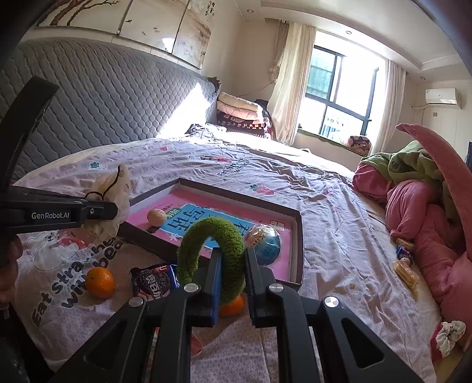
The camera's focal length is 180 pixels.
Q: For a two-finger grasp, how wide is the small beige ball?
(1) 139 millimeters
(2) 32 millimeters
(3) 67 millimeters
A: 2
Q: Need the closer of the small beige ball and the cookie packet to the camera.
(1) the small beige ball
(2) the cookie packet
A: 2
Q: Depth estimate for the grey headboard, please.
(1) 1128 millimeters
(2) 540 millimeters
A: 2
